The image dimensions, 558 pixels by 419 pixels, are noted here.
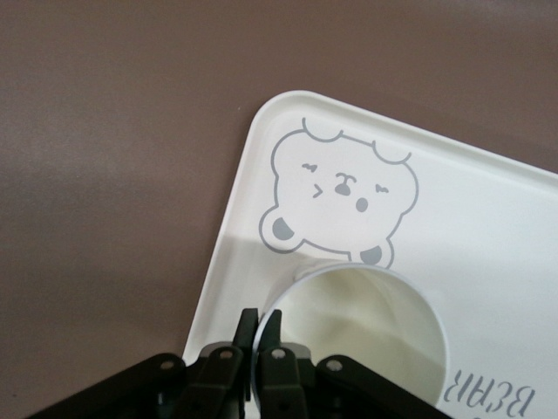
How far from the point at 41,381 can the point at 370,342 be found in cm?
20.4

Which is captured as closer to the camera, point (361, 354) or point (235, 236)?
point (361, 354)

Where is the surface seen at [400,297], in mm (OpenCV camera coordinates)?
(60, 43, 171)

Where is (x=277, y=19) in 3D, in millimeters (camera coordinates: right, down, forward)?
(-3, -130, 226)

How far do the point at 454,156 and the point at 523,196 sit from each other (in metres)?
0.061

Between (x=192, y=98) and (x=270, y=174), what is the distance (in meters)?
0.071

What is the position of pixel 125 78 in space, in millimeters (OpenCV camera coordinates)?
(-101, -87, 216)

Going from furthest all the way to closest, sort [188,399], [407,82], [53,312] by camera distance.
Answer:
[407,82] → [53,312] → [188,399]

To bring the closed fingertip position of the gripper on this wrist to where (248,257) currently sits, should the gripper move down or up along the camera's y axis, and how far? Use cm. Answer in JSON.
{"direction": "up", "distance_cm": 3.4}

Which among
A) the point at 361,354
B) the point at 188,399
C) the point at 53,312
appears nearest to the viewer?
the point at 188,399

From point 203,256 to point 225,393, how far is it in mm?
132

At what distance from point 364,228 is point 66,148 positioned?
0.199m

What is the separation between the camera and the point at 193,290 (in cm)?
21.9

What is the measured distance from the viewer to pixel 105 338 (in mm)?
213

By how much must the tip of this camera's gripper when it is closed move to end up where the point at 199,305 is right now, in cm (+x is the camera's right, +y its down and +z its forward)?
(-4.1, -0.5, 4.5)

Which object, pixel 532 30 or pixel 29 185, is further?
pixel 532 30

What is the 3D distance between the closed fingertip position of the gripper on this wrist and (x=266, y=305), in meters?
0.048

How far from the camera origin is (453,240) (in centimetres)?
23.6

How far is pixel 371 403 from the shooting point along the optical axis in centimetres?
9.4

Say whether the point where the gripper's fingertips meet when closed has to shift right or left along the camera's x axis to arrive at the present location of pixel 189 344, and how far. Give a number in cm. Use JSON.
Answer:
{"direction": "left", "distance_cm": 4.7}

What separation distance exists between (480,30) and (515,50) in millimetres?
30

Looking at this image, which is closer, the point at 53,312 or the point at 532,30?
the point at 53,312

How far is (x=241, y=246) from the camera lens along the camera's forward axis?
21.9 cm

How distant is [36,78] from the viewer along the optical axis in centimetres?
21.1

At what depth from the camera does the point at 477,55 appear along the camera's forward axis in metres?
0.240

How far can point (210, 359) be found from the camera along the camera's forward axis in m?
0.117

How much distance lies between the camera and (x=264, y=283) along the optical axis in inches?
8.68
